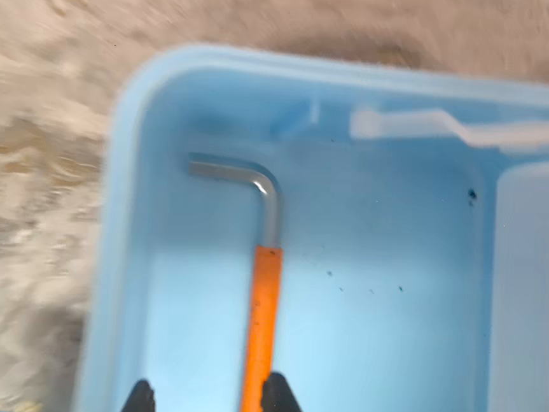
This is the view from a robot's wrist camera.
<question>Could you check which is nearer to the camera, point (72, 148) or point (531, 54)? Format: JSON</question>
<answer>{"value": "point (72, 148)"}</answer>
<question>Figure out whether point (546, 186) or point (198, 279) is nearer the camera. Format: JSON</question>
<answer>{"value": "point (546, 186)"}</answer>
<question>From point (166, 411), how far is point (271, 204) (mm)? Format: JSON</question>
<answer>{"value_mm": 90}</answer>
<question>Compute the norm of the vector from point (531, 54) to point (198, 279). Use mm. Format: JSON</question>
<answer>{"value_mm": 175}</answer>
<question>how far away is point (392, 208) from the camera in this shot
Use mm. Format: JSON</question>
<answer>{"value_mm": 195}</answer>
<question>Where along the depth axis is point (166, 411), counting from the camera (mm)? Format: JSON</question>
<answer>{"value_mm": 177}</answer>
